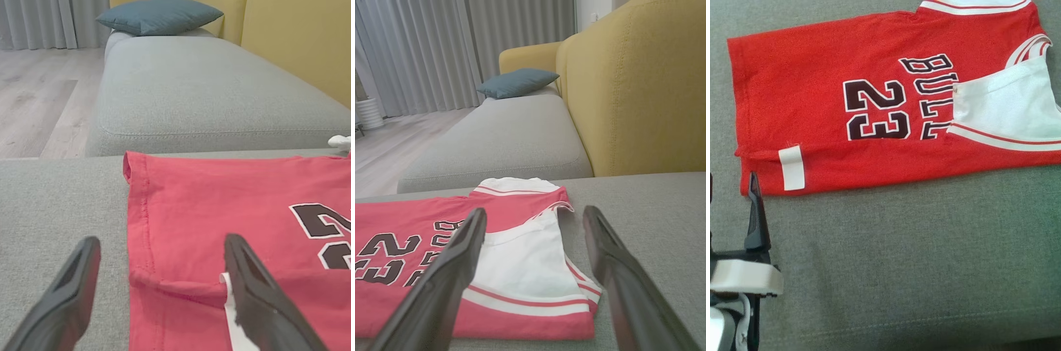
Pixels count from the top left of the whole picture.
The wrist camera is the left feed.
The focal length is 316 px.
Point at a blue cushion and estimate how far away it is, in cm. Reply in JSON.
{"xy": [160, 13], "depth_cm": 145.4}
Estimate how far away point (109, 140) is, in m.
0.569
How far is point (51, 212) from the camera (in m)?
0.289
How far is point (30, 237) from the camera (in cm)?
25.9
